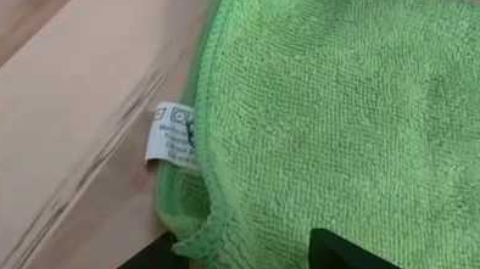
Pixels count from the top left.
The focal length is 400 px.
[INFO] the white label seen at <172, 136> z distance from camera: 12 centimetres
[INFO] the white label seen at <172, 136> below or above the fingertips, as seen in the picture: above
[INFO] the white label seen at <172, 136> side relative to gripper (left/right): left
